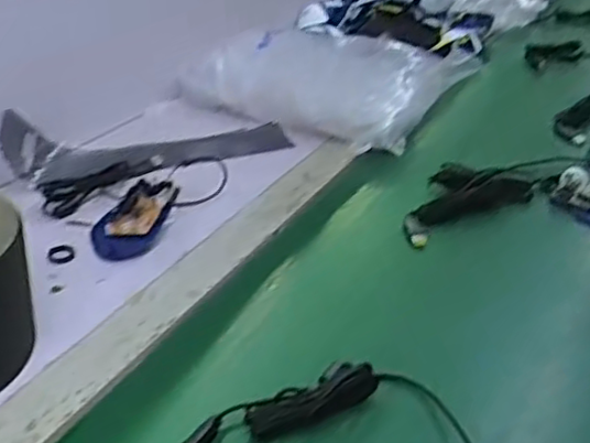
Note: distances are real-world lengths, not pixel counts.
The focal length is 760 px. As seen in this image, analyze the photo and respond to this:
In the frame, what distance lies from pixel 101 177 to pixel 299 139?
0.889 feet

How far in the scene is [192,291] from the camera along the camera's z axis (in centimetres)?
66.3

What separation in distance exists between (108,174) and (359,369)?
39.3 cm

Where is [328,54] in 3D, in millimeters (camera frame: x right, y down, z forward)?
(49, -241, 1100)

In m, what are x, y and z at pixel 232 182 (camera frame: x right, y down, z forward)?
(-0.069, -0.043, 0.844)

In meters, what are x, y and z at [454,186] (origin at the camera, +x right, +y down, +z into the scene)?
(0.177, -0.039, 0.844)

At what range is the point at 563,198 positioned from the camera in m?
0.854

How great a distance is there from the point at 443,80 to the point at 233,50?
1.006ft

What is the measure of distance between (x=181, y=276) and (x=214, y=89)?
16.47 inches

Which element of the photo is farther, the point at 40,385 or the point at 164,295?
the point at 164,295

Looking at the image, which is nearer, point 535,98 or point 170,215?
point 170,215

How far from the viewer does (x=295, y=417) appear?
0.520 m

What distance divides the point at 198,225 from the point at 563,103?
2.806 ft

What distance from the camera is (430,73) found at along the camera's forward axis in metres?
1.069

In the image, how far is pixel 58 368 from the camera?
22.16 inches

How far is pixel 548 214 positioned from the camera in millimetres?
877

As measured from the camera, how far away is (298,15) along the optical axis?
1.372 metres

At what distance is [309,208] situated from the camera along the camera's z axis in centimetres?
82.3

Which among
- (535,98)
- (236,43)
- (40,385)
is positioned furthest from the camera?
(535,98)

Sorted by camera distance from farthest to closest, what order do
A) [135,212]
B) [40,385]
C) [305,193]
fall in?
[305,193]
[135,212]
[40,385]

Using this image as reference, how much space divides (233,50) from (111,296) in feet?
1.727

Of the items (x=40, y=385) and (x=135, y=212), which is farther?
(x=135, y=212)

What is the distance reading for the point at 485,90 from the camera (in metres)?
1.551
